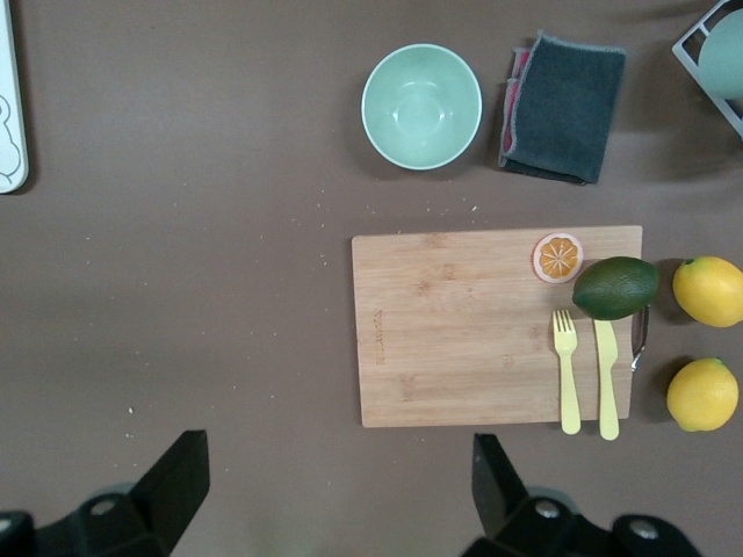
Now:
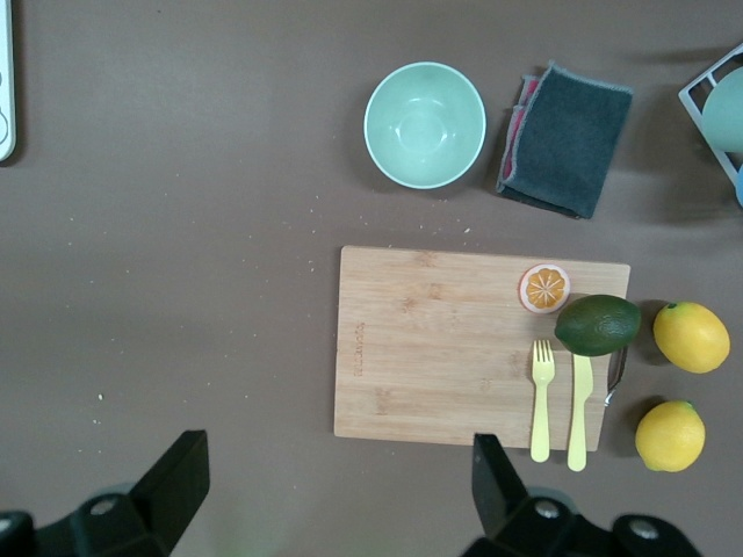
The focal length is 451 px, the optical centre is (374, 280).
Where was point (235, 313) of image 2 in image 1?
[253, 315]
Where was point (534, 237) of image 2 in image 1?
[542, 208]
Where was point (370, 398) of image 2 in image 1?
[395, 386]
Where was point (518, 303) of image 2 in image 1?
[533, 275]
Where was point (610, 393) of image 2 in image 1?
[635, 358]
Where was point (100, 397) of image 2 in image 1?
[131, 411]
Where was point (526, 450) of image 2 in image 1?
[557, 424]
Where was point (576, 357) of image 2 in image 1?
[597, 324]
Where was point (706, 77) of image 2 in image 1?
[698, 28]
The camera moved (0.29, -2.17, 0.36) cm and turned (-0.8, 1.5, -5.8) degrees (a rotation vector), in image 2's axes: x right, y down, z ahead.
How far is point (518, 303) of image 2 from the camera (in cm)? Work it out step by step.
In image 1: (533, 275)
Lens distortion: small
Without the rotation = (533, 275) rotated by (0.8, -1.5, 5.8) degrees = (520, 284)
Shift in y = 284 - 303 = -19 px
Pixels from centre = 284 - 280 = 4 px
Depth = (focal length * move down - pixels from centre * move ahead) / shift = (451 * (-2.17) - 4 * 0.36) / (-19) = (-978.67 - 1.44) / (-19) = -980.11 / (-19) = 51.6 cm
